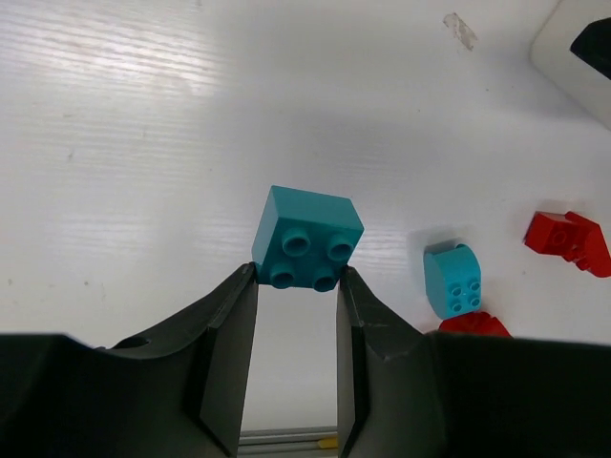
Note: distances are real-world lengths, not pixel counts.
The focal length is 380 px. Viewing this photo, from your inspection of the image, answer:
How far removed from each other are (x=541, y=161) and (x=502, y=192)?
0.040 meters

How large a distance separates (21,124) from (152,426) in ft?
0.820

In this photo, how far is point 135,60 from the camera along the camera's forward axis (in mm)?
229

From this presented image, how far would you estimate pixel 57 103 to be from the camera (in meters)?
0.231

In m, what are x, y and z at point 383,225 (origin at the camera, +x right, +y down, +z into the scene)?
(0.064, -0.006, 0.308)

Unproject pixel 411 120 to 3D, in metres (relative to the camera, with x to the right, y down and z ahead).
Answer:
(0.078, -0.082, 0.276)

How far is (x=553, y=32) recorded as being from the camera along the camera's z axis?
26.6cm

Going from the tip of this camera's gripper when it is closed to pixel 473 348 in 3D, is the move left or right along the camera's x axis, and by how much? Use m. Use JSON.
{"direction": "right", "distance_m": 0.021}

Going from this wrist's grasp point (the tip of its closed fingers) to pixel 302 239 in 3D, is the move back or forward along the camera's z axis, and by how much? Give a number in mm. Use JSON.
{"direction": "back", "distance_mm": 24}

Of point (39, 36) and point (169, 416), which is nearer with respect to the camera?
point (169, 416)

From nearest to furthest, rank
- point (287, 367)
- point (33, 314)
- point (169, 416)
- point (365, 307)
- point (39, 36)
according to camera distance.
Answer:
point (169, 416) → point (365, 307) → point (39, 36) → point (33, 314) → point (287, 367)

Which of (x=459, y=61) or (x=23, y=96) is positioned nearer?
(x=23, y=96)

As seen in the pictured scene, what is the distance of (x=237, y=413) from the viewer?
0.115 meters

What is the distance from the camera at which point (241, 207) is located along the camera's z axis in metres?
0.280

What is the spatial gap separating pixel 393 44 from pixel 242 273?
0.202m

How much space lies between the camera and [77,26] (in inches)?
8.55

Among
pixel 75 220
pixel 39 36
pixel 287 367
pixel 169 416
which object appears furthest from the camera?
pixel 287 367

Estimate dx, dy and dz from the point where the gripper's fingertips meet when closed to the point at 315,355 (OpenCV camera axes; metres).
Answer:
(0.016, 0.099, 0.204)

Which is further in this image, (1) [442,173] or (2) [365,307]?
(1) [442,173]

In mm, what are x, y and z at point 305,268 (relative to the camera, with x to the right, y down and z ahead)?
(0, 13, 139)

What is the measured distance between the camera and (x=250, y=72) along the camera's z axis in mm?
244

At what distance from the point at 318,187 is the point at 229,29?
121 mm

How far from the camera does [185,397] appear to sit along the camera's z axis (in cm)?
7.0

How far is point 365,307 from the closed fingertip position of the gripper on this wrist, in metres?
0.056

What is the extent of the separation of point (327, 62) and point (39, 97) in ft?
0.599

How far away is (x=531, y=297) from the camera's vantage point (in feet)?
1.220
